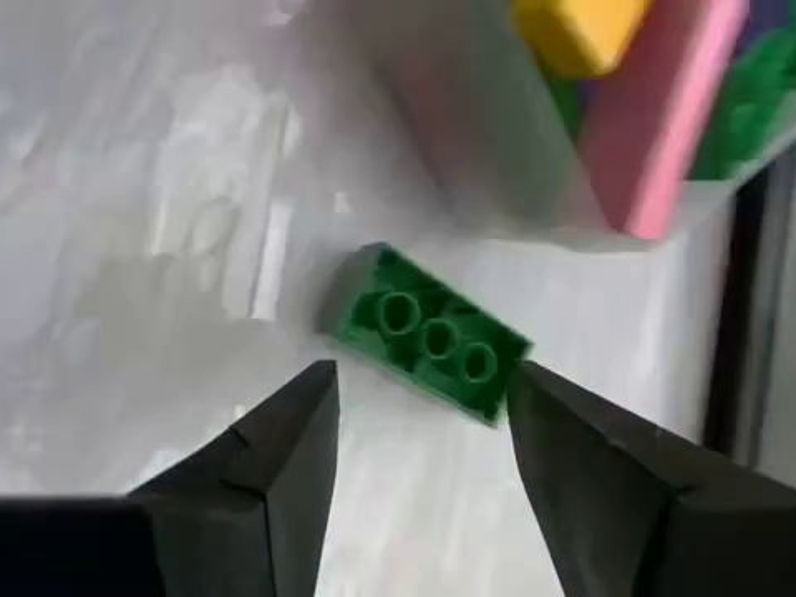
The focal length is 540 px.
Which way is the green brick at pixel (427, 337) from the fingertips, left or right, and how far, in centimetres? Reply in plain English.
For the green brick at pixel (427, 337): 0.9 cm right.

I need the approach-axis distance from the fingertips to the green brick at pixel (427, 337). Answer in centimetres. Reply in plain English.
Approx. 6.1 cm.

